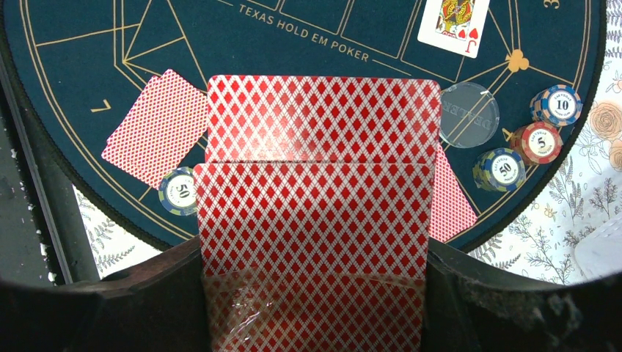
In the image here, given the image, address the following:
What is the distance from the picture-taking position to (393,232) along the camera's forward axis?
85 mm

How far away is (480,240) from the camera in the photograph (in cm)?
30.4

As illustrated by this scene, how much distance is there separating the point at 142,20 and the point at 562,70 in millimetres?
416

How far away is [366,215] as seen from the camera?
8.5 cm

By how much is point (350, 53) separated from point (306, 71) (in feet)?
0.153

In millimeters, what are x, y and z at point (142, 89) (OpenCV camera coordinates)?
(-157, -83, 288)

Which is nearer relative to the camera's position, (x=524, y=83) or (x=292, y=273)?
(x=292, y=273)

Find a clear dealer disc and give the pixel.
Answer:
(469, 110)

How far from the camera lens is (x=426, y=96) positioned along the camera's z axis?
0.085 m

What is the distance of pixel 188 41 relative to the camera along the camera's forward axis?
0.294m

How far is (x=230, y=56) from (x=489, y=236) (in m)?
0.301

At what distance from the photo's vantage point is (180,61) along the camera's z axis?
29.2 centimetres

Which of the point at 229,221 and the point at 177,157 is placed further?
the point at 177,157

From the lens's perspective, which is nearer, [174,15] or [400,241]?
[400,241]

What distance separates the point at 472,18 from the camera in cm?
31.6

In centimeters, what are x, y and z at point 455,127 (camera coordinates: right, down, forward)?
(13.5, -5.0, 30.3)

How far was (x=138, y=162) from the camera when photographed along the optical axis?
283 mm

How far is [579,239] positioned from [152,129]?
0.429m
